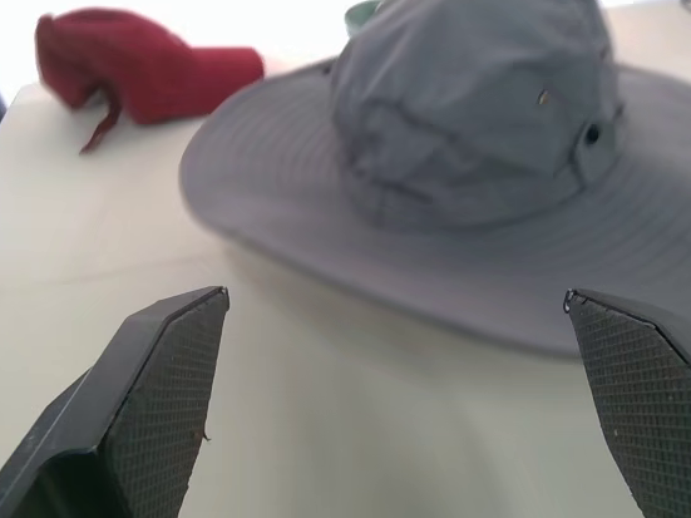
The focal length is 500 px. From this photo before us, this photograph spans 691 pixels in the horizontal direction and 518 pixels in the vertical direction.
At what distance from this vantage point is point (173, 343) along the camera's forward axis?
7.4cm

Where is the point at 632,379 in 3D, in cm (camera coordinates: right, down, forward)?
(4.7, 2.0, 7.9)

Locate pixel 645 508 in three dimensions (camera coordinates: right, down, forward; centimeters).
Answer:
(4.7, 3.9, 7.5)

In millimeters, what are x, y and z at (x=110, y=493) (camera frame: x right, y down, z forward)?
(-28, 28, 58)

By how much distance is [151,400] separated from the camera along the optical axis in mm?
66

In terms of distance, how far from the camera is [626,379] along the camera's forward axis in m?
0.081

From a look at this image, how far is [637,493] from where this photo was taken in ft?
0.252

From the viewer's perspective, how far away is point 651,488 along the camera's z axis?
73 millimetres

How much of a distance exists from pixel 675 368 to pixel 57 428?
8.2 cm

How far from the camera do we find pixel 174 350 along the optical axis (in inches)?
2.94

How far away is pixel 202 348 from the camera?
8.6 centimetres

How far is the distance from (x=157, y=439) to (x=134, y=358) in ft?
0.038

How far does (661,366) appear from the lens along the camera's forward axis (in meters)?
0.072

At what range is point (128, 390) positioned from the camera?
62mm
